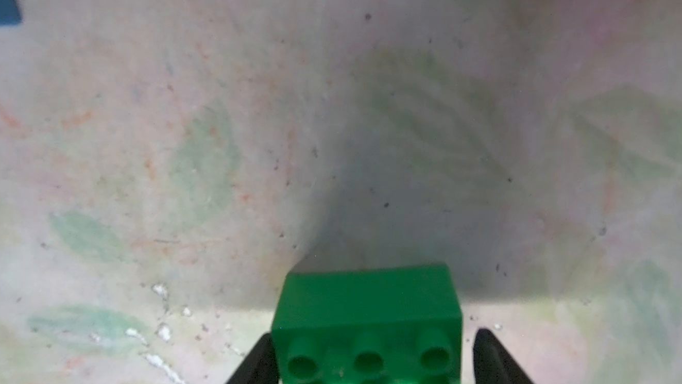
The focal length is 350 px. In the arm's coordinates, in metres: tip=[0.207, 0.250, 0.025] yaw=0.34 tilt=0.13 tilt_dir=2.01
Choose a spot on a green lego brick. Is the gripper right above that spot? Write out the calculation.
Green lego brick: pixel (366, 297)
Where the gripper would land: (370, 345)
Gap right in the picture ≈ -0.002 m
Gap up in the picture ≈ 0.013 m
Picture right, in the arm's axes = (cos(yaw), sin(yaw)) = (cos(0.34), sin(0.34)) = (0.943, 0.333)
Picture up, in the arm's axes = (-sin(yaw), cos(yaw)) = (-0.333, 0.943)
Move = gap right · picture right + gap up · picture up = -0.002 · (0.943, 0.333) + 0.013 · (-0.333, 0.943) = (-0.006, 0.012) m
Goal = tip + move = (0.207, 0.250) + (-0.006, 0.012) = (0.201, 0.262) m
Distance to move = √((-0.006)² + 0.012²) = 0.013 m
Lined up (within 0.02 m)? 0.013 < 0.02, so yes
